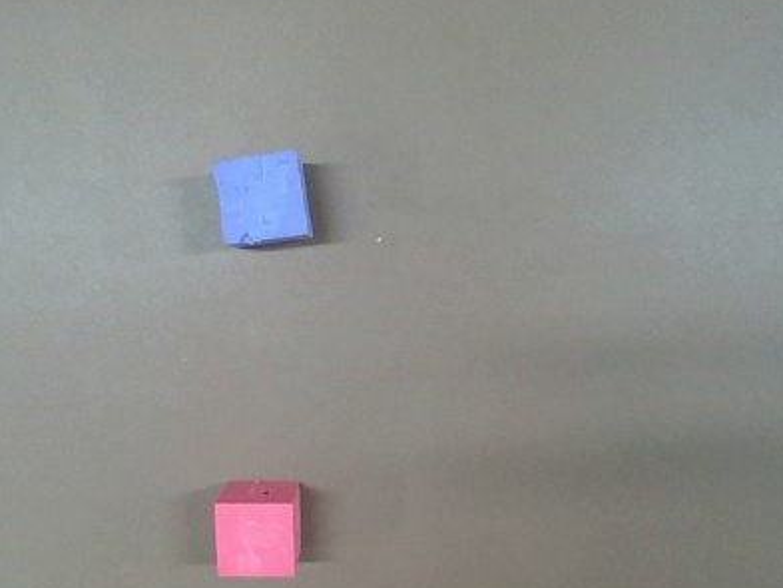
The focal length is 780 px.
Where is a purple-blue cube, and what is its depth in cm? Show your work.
Location: (263, 206)
Edge pixels: (256, 156), (269, 241)
Size in the image = √((269 - 256)² + (241 - 156)²) = 86 px
True size ≈ 5.9 cm
Depth = focal length × true size / size in the image = 780 × 5.9 / 86 = 53.5 cm
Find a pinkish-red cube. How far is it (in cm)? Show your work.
Location: (256, 511)
Edge pixels: (258, 481), (258, 577)
Size in the image = 577 - 481 = 96 px
True size ≈ 7.5 cm
Depth = focal length × true size / size in the image = 780 × 7.5 / 96 = 60.9 cm
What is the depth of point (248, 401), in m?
0.628
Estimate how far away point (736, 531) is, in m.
0.643
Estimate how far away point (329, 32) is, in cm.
57.9
